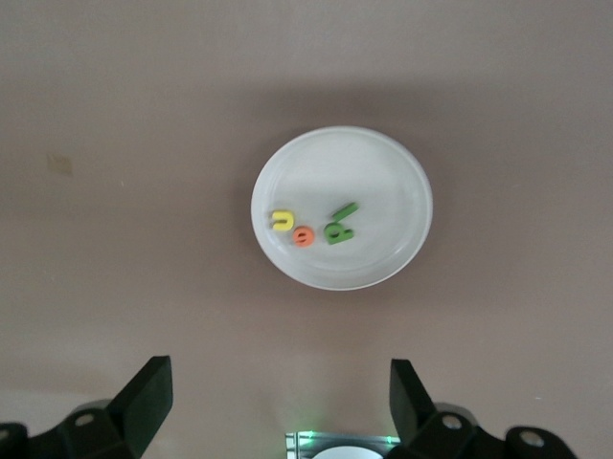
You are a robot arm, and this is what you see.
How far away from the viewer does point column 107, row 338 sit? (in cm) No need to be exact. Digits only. 56
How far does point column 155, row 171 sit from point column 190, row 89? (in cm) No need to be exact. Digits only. 11
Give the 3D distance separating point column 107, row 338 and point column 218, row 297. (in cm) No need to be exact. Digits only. 21
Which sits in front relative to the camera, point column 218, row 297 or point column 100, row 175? point column 100, row 175
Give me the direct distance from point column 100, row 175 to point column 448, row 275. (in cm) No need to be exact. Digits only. 44
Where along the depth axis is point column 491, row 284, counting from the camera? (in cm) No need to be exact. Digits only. 46
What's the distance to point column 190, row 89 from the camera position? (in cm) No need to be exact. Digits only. 39
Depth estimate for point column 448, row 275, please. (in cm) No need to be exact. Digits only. 46
